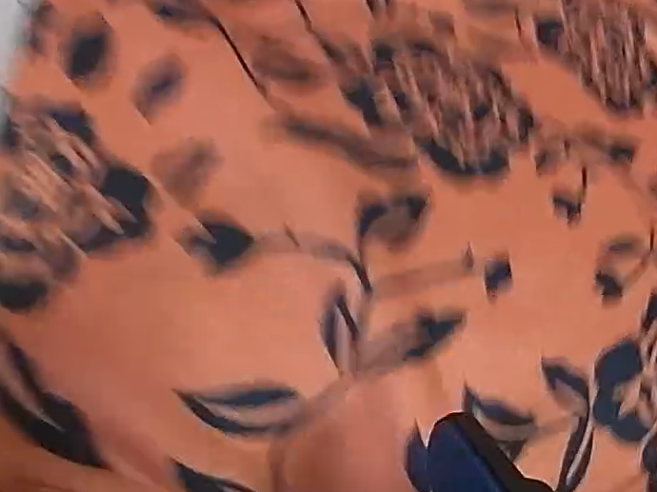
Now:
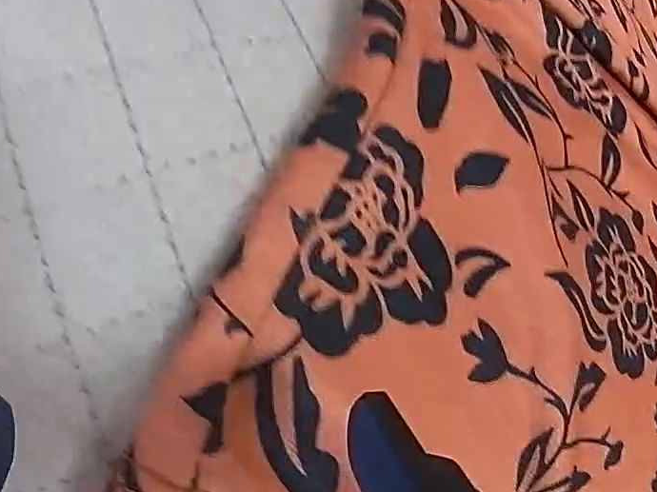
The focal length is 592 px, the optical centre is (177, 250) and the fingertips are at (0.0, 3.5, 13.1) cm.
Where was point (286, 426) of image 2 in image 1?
[15, 388]
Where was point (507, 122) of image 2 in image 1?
[178, 29]
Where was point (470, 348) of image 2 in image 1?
[195, 246]
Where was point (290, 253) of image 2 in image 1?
out of view
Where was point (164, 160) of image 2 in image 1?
out of view
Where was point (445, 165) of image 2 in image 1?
[117, 100]
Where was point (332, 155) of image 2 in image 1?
out of view
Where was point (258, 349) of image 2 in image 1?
out of view
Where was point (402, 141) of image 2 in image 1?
[59, 105]
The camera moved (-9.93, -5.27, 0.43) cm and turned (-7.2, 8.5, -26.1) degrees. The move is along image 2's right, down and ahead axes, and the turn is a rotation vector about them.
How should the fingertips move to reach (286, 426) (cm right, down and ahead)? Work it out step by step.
Same point in image 1: (15, 388)
Lens distortion: small
Corrected for the turn = (15, 388) rotated by (7.2, -8.5, 26.1) degrees = (-109, 211)
Parallax in x = -109 - 286 = -395 px
Pixels from centre = -109 - 177 = -286 px
Depth = (focal length · move right - pixels from centre · move ahead) / parallax = (592 · (-9.93) - (-286) · 0.43) / (-395) = (-5878.56 - (-122.98)) / (-395) = -5755.58 / (-395) = 14.6 cm
Right of the camera ≈ 2.8 cm
Down from the camera ≈ 4.5 cm
From the fingertips = (right, down, depth) - fingertips = (2.8, 4.5, 14.6) - (0.0, 3.5, 13.1) = (2.8, 1.0, 1.5) cm
Would the fingertips close on that exact spot? maybe
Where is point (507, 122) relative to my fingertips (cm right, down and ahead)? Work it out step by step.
Same point in image 1: (178, 29)
Lens distortion: too large to triangulate
Depth ≈ 17.4 cm
Right of the camera ≈ 11.2 cm
Down from the camera ≈ -4.3 cm
From the fingertips = (right, down, depth) - fingertips = (11.2, -4.3, 17.4) - (0.0, 3.5, 13.1) = (11.2, -7.8, 4.3) cm
Would the fingertips close on that exact spot? no
